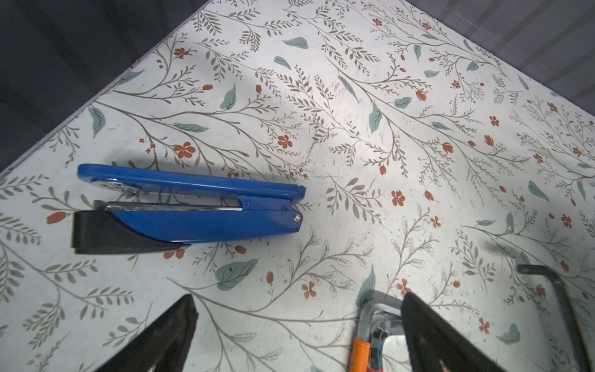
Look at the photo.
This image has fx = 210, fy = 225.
Q1. In this camera frame, is the orange-sleeved hex key at (359, 354) above or below where the gripper is pointing, i.e. should it move up or down?
Options: up | down
A1. down

Q2. In gripper-forward terms, how far away is the orange-sleeved hex key at (359, 354) from the tips?
A2. 0.024 m

Q3. What would it take, sideways and vertically, for the arm to point at the blue stapler at (189, 209)?
Options: left: 0.074 m / up: 0.008 m | right: 0.074 m / up: 0.008 m
A3. left: 0.074 m / up: 0.008 m

